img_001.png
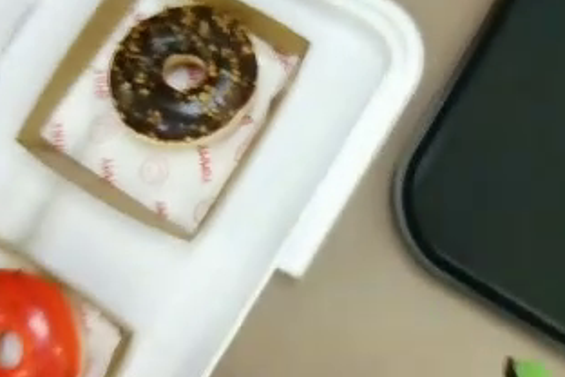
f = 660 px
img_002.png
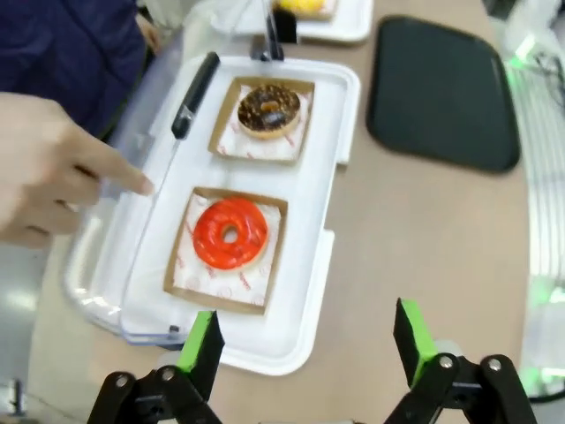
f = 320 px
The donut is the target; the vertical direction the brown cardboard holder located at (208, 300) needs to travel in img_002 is up.
